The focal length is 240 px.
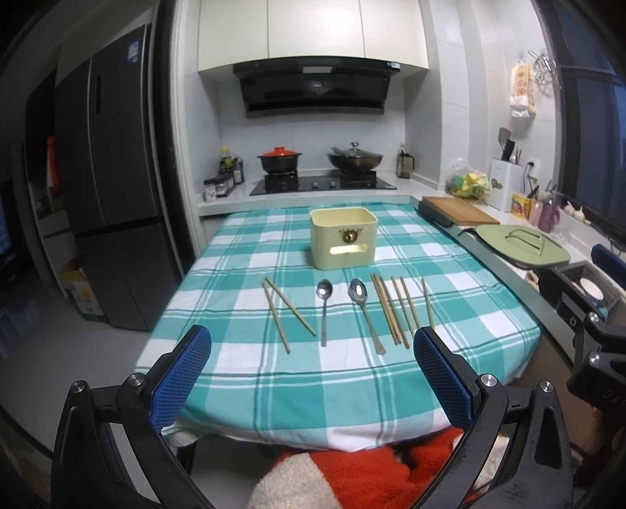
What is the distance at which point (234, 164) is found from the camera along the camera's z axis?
1400mm

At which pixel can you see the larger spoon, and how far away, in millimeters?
[364,313], 470 millimeters

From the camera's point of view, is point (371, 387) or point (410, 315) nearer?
point (371, 387)

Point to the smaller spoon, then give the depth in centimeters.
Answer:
(324, 309), 49.0 centimeters

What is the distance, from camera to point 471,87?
0.84m

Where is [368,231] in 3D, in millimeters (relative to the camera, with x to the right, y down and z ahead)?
(143, -70, 584)

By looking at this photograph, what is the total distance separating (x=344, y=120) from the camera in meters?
1.41

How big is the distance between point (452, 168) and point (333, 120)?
818 mm

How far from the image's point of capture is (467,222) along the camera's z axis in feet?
2.31

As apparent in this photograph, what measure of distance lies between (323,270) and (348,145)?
1.21m

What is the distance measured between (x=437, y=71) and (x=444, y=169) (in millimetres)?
576

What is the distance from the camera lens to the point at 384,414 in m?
0.27

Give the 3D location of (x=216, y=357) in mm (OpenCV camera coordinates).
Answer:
(-164, 172, 376)

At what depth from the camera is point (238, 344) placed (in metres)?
0.41

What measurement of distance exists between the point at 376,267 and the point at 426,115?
3.675ft

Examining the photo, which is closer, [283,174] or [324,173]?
[283,174]

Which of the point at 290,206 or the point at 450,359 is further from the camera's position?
the point at 290,206

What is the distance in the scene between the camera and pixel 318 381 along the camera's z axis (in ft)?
1.10

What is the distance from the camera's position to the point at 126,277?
1.15m
